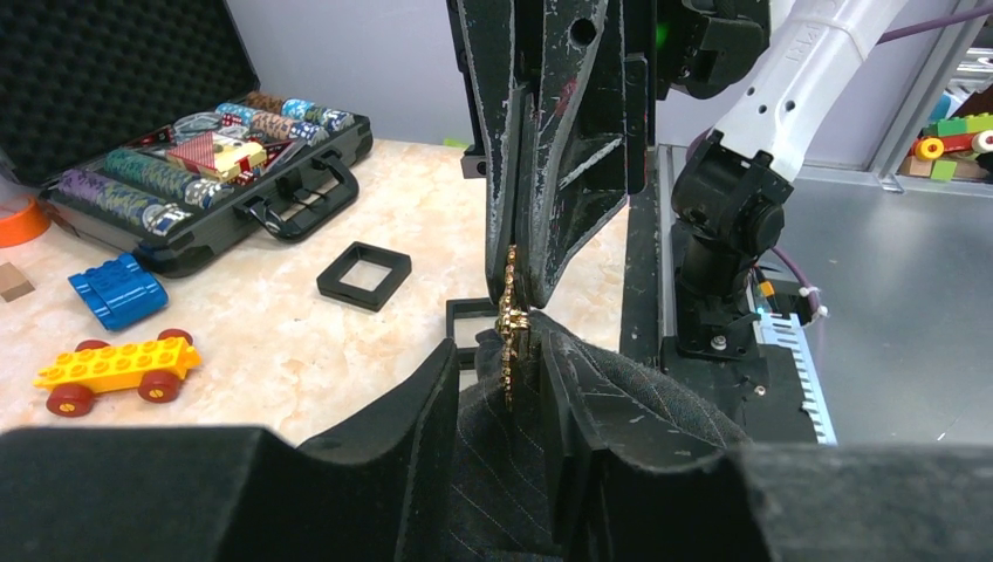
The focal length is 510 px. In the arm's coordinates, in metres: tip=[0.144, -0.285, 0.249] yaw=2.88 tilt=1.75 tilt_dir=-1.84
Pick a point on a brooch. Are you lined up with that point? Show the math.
Brooch: pixel (509, 322)
Where the gripper would land if lowered straight down: (504, 346)
Error right in the image ≈ 0.002 m
Error up in the image ≈ -0.010 m, after correcting for the viewing angle (in raw pixels, the point is above the landing spot)
Image right, in the arm's axes = (cos(yaw), sin(yaw)) = (cos(2.88), sin(2.88)) = (-0.966, 0.259)
Image up, in the arm's axes = (-sin(yaw), cos(yaw)) = (-0.259, -0.966)
Move = error right × image right + error up × image up = 0.002 × (-0.966, 0.259) + (-0.010) × (-0.259, -0.966) = (0.001, 0.010) m
New position = tip + move = (0.144, -0.285) + (0.001, 0.010) = (0.145, -0.275) m
Distance to move = √(0.001² + 0.010²) = 0.010 m
Lined up (within 0.02 m)? 0.010 < 0.02, so yes
